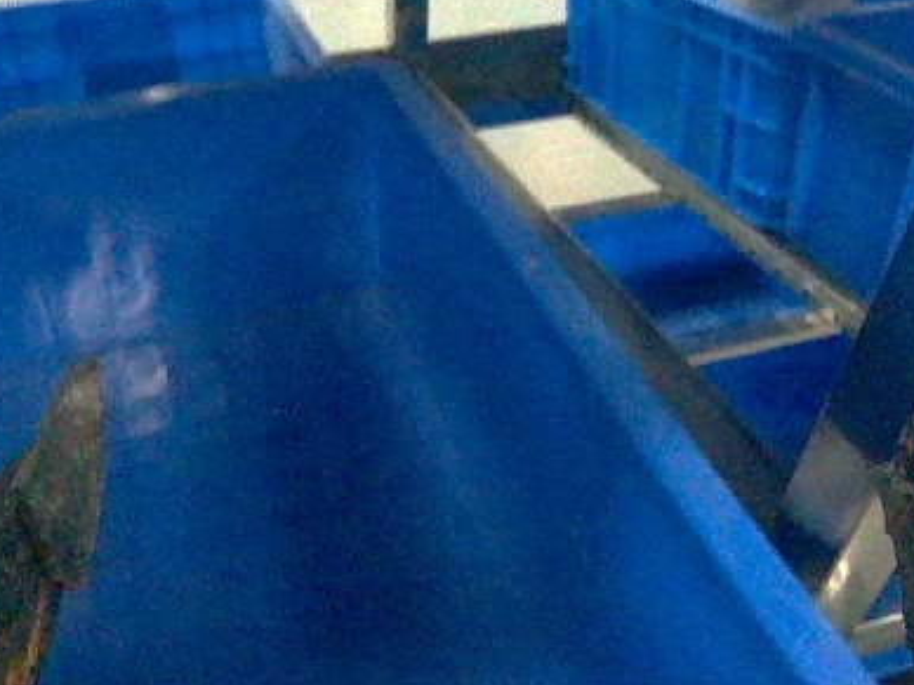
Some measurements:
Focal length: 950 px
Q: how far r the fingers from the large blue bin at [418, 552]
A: 409 millimeters
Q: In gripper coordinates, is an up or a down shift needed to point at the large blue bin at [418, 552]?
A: down
